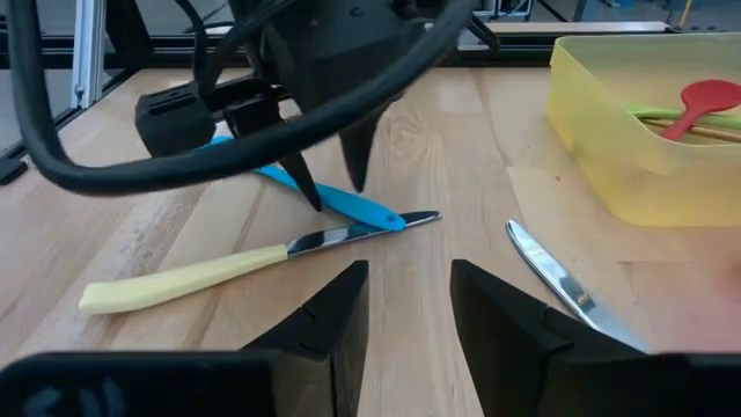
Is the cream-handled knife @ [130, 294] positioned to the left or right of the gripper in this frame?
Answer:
The answer is left.
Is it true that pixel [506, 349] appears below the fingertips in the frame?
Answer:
Yes.
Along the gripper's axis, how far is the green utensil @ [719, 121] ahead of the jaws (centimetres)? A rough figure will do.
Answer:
23 cm in the pointing direction.
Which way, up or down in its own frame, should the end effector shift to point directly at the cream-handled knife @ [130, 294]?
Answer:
The gripper should go down.
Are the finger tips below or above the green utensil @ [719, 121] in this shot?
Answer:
The finger tips appear below the green utensil @ [719, 121] in the shot.
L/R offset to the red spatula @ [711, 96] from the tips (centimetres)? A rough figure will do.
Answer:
My estimate is 29 cm to the right.
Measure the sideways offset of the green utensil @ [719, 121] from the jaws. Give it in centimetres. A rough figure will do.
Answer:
Roughly 29 cm to the right.
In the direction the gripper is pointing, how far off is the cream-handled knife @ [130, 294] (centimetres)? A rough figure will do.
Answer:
8 cm.
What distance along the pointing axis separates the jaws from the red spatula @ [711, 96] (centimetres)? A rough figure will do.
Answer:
The red spatula @ [711, 96]: 25 cm.
